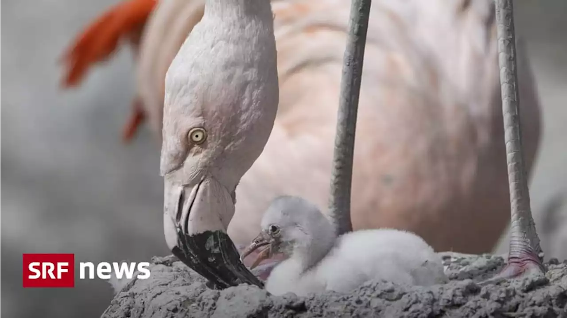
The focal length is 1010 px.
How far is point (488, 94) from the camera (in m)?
1.030
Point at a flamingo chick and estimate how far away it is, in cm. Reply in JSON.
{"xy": [339, 252], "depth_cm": 76.9}
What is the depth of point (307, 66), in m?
1.067
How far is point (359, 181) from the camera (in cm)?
100.1
